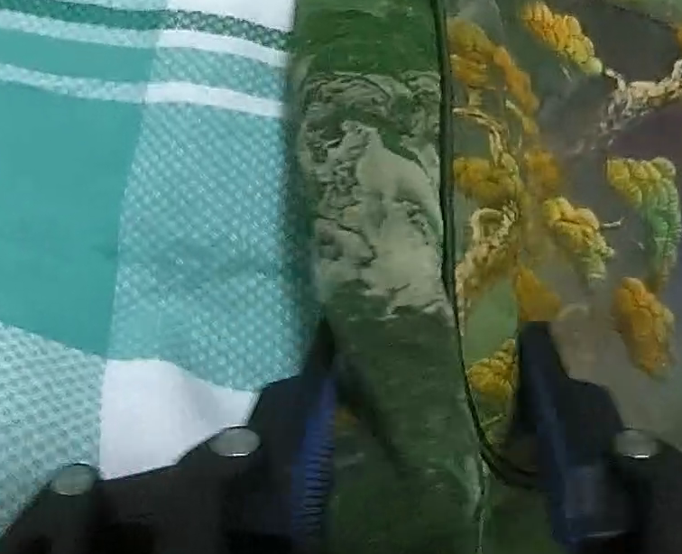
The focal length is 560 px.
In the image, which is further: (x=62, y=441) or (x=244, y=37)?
(x=244, y=37)

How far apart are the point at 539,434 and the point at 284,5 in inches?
5.38

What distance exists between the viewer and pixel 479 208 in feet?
0.363

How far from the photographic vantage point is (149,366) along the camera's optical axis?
11.0 cm

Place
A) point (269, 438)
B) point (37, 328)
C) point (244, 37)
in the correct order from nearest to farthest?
point (269, 438)
point (37, 328)
point (244, 37)

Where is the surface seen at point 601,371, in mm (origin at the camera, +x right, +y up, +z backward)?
(58, -23, -117)

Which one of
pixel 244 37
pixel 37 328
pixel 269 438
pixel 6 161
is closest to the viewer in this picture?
pixel 269 438

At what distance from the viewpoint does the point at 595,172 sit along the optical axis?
129mm

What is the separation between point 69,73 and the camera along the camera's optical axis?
0.454 feet

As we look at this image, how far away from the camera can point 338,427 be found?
3.86 inches

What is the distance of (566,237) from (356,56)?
65mm

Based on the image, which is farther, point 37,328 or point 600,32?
point 600,32

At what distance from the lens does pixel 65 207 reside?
125 millimetres

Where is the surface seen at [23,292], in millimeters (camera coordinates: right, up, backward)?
(-70, -6, -109)

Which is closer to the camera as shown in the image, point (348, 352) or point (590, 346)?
point (348, 352)

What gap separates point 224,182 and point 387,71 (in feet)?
0.156

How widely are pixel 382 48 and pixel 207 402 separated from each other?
8.7cm

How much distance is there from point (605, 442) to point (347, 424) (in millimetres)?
44

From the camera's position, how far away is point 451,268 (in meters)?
0.104

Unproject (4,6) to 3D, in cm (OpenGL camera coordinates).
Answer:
(-11.0, 7.7, -13.7)

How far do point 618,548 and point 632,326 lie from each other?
0.230 ft

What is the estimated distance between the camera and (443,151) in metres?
0.113

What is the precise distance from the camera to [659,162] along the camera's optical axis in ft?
0.445
